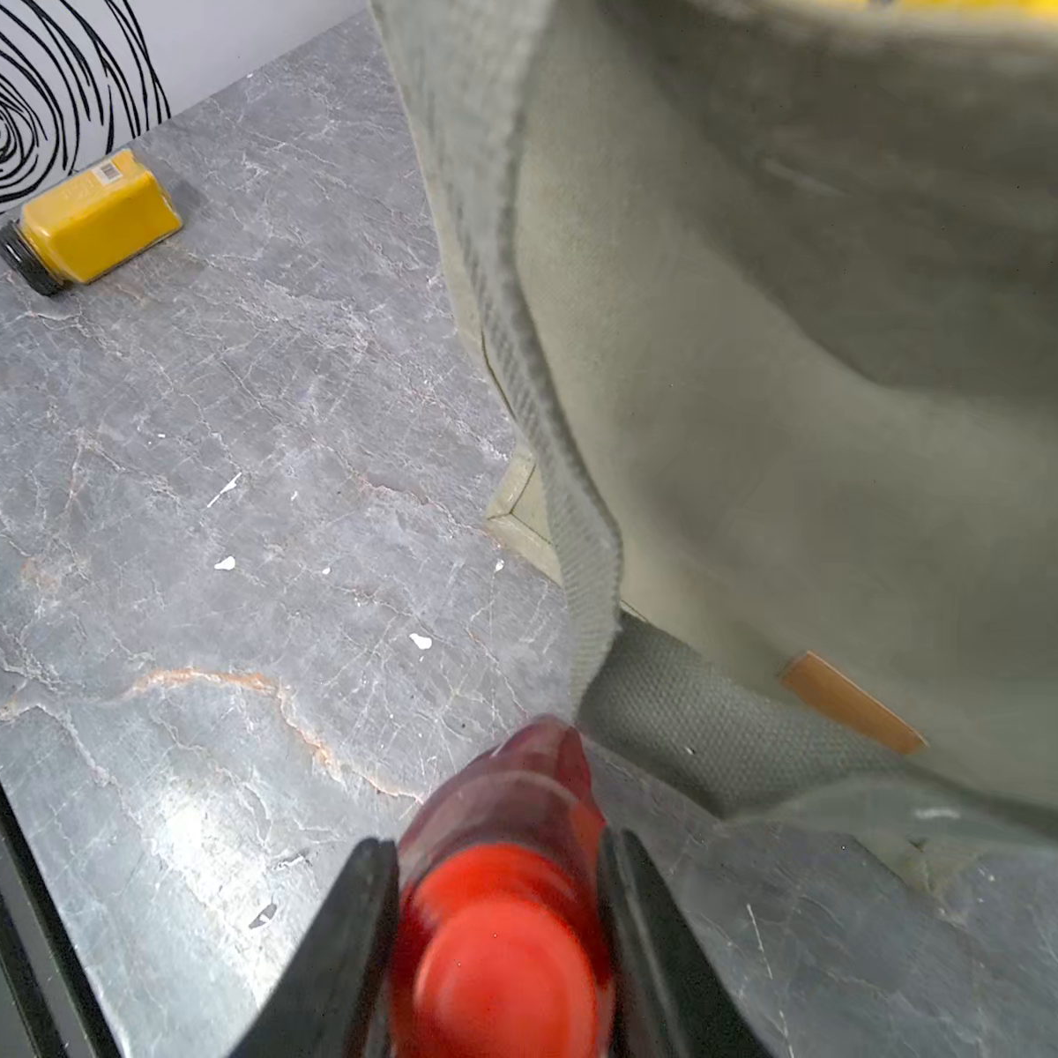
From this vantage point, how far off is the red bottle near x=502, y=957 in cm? 6.7
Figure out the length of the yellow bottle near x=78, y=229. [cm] 10.5
